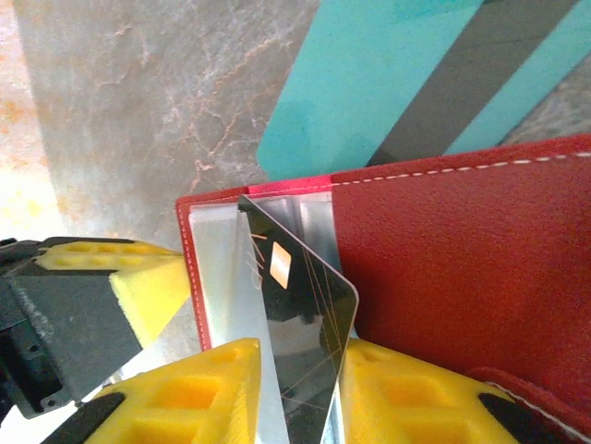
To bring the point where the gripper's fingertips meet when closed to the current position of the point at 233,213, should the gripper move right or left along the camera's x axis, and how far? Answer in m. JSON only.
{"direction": "left", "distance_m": 0.023}

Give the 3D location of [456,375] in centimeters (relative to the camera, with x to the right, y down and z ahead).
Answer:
(3.1, 3.0, 7.0)

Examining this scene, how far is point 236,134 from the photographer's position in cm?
12.5

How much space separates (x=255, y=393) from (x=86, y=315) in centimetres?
8.9

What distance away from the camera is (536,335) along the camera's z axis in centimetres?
6.0

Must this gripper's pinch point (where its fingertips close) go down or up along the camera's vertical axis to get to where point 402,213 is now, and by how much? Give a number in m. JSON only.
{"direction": "up", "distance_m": 0.036}

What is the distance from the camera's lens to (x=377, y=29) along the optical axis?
0.08m

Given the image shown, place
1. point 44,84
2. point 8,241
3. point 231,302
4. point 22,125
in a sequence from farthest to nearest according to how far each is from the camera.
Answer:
point 22,125, point 44,84, point 8,241, point 231,302

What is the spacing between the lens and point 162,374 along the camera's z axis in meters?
0.07

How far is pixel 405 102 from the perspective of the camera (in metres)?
0.07

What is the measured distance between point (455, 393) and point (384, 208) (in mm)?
38

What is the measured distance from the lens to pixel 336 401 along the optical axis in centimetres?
9.3

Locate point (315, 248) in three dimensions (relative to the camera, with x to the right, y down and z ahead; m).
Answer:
(0.004, 0.008, 0.097)

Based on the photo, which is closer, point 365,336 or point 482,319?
point 482,319

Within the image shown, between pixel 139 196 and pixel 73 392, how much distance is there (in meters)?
0.11

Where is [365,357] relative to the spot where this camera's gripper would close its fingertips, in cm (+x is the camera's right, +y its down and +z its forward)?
(1.4, -0.5, -1.5)

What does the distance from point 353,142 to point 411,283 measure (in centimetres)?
3.5

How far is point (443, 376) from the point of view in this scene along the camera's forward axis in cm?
6.9

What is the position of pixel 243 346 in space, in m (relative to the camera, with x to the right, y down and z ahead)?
(-0.013, 0.029, 0.083)

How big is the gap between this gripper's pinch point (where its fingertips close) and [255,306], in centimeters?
2.6

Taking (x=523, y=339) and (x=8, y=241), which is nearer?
(x=523, y=339)

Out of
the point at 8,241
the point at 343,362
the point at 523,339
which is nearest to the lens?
the point at 523,339

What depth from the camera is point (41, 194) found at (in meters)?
0.55

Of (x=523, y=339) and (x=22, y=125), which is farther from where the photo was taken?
(x=22, y=125)

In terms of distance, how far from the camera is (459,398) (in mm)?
62

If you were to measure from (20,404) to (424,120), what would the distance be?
18.1 cm

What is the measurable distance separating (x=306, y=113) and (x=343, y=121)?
1.3 cm
